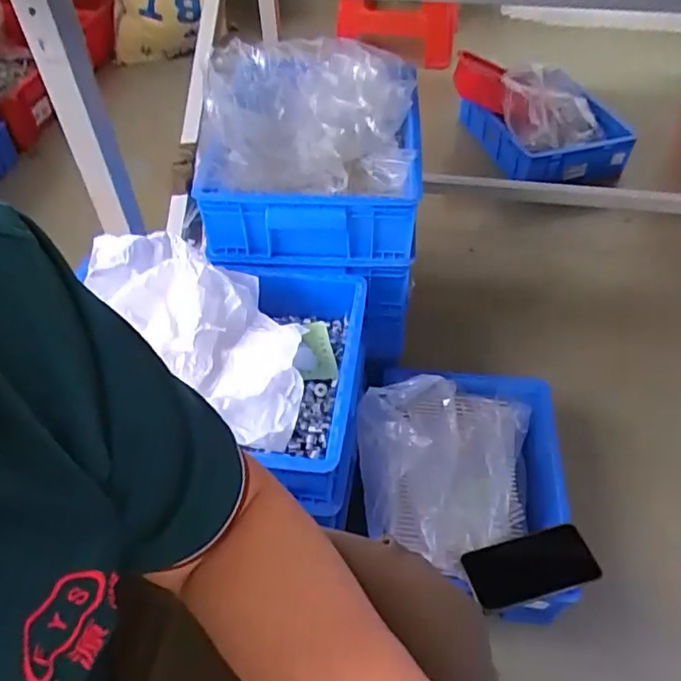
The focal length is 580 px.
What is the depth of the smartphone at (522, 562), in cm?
72.4
